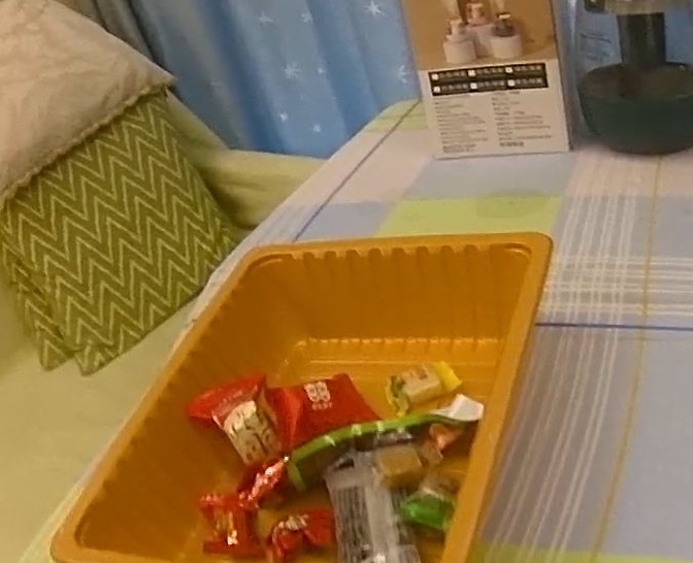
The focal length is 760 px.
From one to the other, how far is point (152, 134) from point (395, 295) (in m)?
0.964

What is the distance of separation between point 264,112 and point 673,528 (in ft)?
4.362

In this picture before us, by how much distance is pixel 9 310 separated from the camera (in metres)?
1.354

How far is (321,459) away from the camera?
1.314ft

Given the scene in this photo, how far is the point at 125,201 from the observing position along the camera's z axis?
1296 millimetres

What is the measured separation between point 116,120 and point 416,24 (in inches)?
30.69

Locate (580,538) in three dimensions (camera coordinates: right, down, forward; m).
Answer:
(0.112, 0.123, 0.347)

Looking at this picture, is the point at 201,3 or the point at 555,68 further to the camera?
the point at 201,3

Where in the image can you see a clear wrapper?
[371, 534]

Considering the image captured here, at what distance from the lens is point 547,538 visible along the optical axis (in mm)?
355

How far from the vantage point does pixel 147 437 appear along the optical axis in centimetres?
41.9

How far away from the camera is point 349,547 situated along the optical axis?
0.358 m

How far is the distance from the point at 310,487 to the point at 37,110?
1021 millimetres

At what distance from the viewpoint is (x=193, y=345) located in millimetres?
470

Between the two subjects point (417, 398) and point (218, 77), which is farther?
point (218, 77)

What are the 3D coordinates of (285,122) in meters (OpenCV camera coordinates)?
(-0.122, -0.310, 1.479)

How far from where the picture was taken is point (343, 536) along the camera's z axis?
0.365 meters

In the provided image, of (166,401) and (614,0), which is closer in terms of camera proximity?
(166,401)
